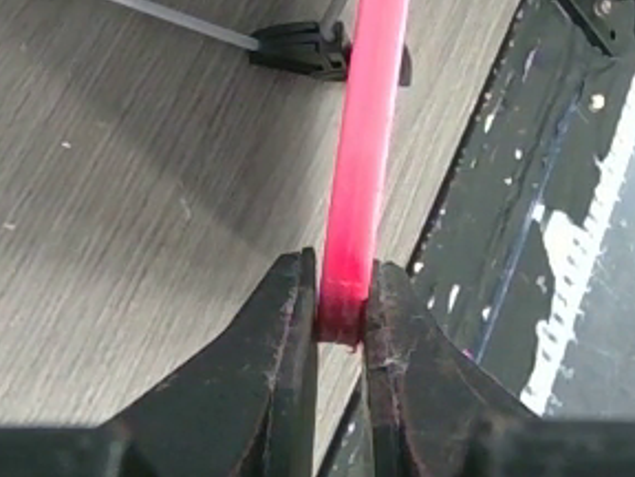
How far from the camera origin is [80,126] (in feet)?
1.120

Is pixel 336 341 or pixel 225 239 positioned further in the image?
pixel 225 239

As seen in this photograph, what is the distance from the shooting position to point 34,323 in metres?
0.334

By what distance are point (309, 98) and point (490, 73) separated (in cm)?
12.5

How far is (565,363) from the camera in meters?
0.533

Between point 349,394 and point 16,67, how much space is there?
26.7cm

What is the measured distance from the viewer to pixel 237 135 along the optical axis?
386 mm

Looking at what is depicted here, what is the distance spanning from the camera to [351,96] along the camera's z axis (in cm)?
12.5

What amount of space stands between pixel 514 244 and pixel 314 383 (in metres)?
0.422

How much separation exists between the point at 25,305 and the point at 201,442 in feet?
0.884

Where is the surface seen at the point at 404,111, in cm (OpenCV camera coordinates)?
(4.2, -6.1, 44.9)

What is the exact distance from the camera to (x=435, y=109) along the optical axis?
463 millimetres

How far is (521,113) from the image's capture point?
1.654ft

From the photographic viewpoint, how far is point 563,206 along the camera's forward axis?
1.740ft

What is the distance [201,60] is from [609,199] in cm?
29.1

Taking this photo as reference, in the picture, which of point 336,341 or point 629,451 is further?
point 336,341

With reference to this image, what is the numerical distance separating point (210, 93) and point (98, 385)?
0.118 m

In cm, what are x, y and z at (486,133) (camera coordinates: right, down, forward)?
(8.7, -5.5, 48.7)

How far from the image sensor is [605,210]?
1.828ft

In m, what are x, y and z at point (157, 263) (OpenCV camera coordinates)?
(-0.060, 0.009, 0.365)

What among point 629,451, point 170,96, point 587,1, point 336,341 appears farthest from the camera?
point 587,1

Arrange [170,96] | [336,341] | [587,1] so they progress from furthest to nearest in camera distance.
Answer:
1. [587,1]
2. [170,96]
3. [336,341]

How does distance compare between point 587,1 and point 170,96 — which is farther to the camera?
point 587,1
